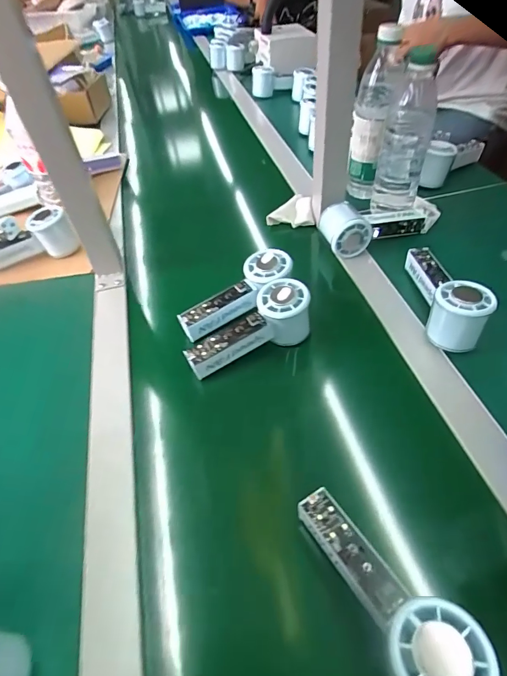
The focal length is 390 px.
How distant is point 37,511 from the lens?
1.921 ft

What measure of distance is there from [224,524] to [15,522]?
0.57 metres

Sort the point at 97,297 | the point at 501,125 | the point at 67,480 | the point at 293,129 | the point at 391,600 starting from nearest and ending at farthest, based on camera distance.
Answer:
the point at 391,600, the point at 97,297, the point at 67,480, the point at 293,129, the point at 501,125

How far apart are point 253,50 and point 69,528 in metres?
1.24

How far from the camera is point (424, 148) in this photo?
20.12 inches

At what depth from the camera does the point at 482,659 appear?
221 millimetres

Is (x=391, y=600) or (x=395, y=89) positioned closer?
(x=391, y=600)

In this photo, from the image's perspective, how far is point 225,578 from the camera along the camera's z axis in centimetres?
95.7

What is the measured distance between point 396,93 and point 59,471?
0.72 metres

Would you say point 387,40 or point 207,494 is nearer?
point 387,40

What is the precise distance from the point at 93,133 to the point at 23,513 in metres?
0.77

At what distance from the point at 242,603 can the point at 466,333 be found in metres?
0.85

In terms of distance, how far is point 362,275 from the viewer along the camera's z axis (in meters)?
0.56

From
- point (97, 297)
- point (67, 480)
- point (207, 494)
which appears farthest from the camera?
point (207, 494)

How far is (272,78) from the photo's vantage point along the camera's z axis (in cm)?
102.6

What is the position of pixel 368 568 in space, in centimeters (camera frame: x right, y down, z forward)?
(7.9, 15.9, 27.2)

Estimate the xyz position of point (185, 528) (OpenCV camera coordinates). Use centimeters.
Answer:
(-17.9, 49.8, 102.8)

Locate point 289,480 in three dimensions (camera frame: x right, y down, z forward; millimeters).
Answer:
(95, 375, 1037)

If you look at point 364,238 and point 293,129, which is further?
point 293,129

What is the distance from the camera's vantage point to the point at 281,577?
95.3 cm

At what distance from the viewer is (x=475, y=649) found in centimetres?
22.5

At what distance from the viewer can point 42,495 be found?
592mm

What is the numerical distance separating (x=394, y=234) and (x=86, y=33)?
152.2 centimetres
